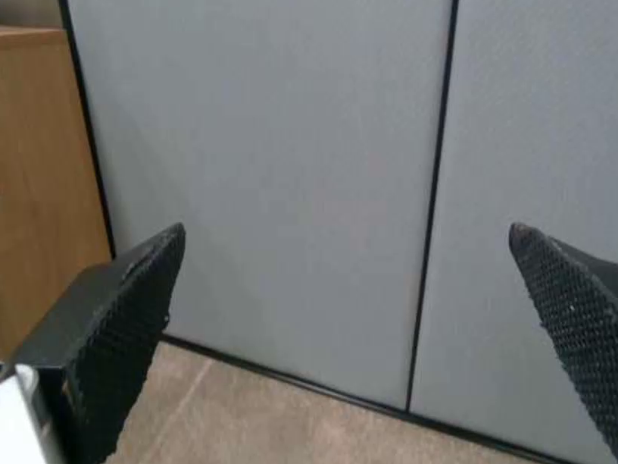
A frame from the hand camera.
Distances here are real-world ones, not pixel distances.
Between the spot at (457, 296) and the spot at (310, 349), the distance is 240 mm.
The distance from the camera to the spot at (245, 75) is 481 mm.
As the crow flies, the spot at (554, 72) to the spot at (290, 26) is 293 mm.
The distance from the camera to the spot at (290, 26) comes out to 446 mm.
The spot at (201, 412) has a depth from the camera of 617 mm.
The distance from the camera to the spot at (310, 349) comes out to 600 mm.
